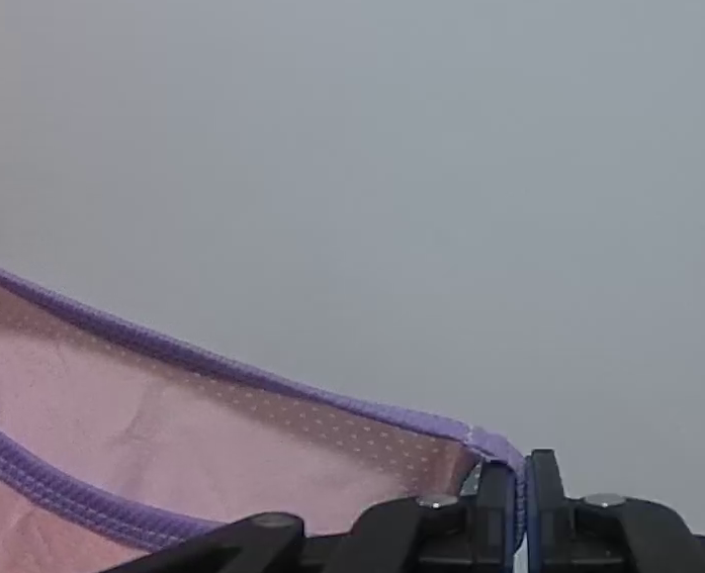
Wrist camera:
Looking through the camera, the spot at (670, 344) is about 515 mm away.
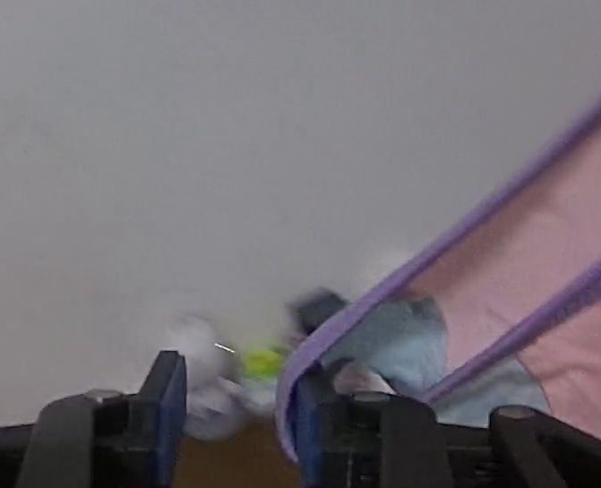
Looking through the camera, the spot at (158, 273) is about 747 mm away.
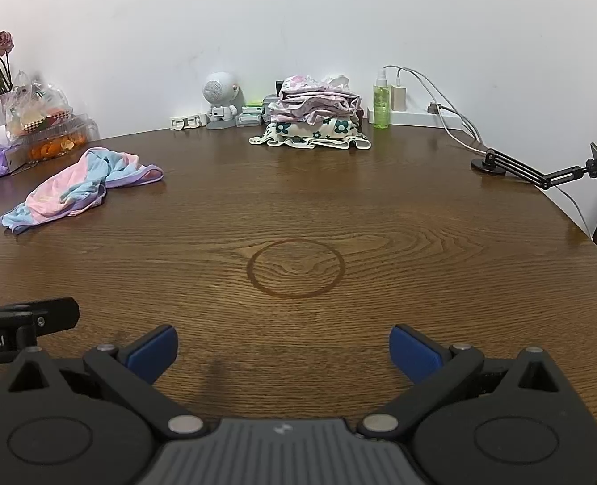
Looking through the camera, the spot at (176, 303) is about 232 mm away.
